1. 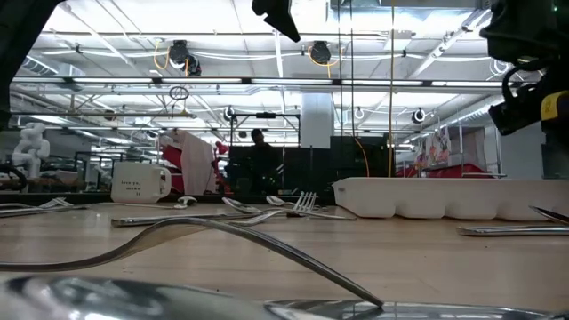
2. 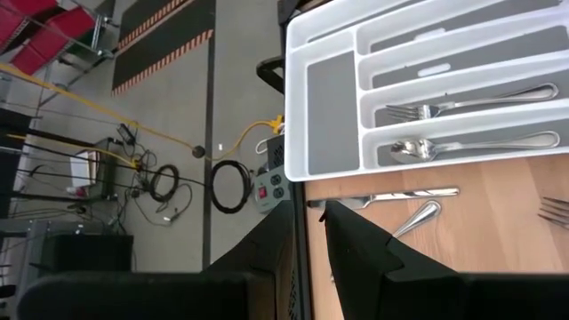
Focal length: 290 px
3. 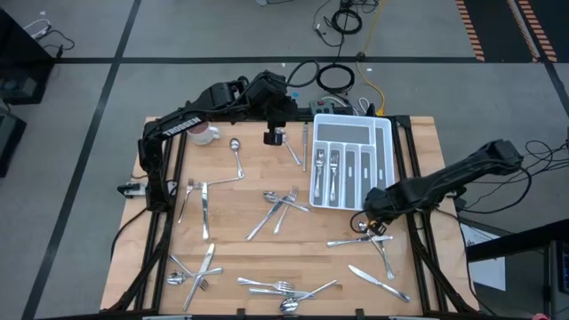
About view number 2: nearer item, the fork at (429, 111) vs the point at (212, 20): the fork at (429, 111)
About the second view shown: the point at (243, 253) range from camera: 0.2 feet
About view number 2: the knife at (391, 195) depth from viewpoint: 1.3 feet
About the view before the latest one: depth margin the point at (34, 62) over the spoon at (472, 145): 7.6 feet
